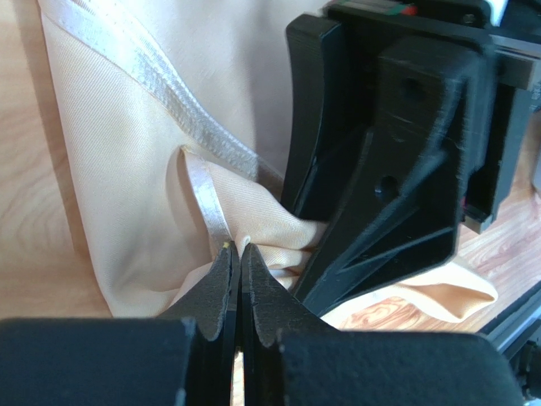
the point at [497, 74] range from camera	0.105m
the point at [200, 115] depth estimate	0.162m
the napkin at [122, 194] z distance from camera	0.138m
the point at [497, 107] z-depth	0.118m
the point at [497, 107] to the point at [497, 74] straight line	0.016m
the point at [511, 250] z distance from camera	0.470m
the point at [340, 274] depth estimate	0.149m
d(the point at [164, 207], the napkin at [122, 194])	0.019m
